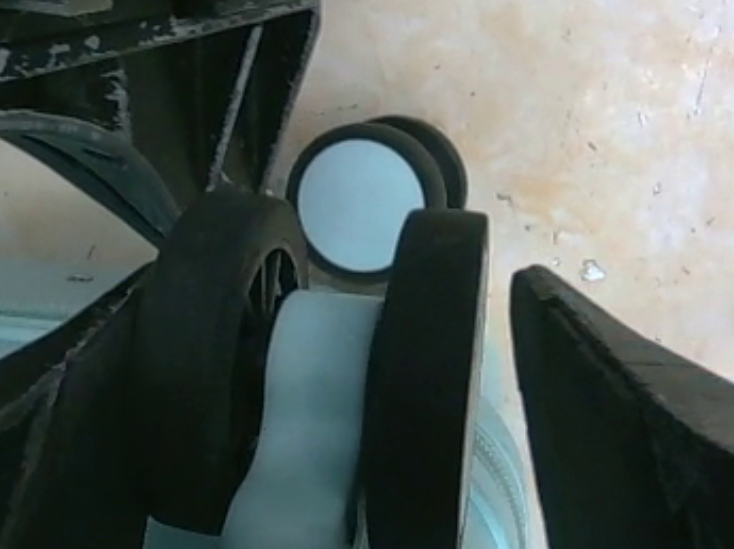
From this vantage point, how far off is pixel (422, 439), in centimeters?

11.4 centimeters

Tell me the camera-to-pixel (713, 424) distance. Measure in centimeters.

8.2 centimeters

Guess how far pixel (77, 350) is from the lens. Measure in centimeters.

10.3 centimeters

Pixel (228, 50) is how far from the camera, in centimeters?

17.5 centimeters

